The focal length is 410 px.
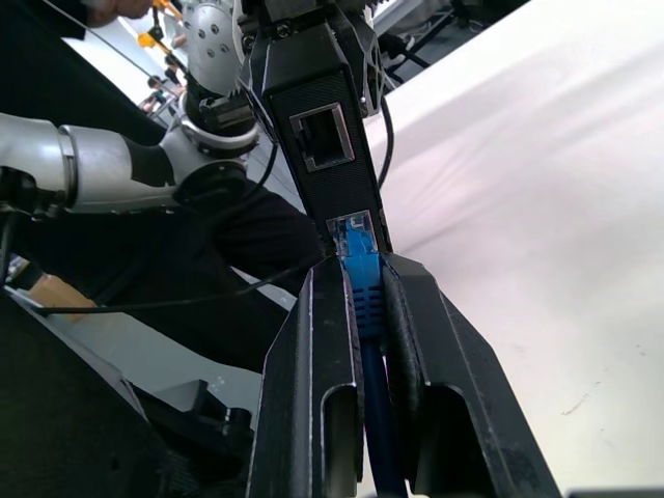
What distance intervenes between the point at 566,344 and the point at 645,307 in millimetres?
39

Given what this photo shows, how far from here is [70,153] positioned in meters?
0.27

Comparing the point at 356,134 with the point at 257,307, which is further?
the point at 257,307

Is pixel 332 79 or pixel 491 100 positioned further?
pixel 491 100

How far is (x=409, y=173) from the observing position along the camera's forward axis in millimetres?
397

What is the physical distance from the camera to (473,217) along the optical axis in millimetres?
307

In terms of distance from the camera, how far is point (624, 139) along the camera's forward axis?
0.27m

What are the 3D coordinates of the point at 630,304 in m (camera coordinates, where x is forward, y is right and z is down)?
(0.199, 0.149, 0.028)

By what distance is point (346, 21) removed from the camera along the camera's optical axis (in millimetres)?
139

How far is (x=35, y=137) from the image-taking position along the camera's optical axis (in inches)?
10.09

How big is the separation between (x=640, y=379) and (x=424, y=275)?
160mm

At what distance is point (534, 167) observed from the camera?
0.30 meters

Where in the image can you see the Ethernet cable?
[363, 300]

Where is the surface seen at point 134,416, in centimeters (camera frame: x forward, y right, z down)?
(25.7, -12.2, 10.7)

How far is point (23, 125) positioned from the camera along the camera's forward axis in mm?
256

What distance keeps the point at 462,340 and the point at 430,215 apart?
0.28 meters

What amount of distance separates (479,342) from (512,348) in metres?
0.18
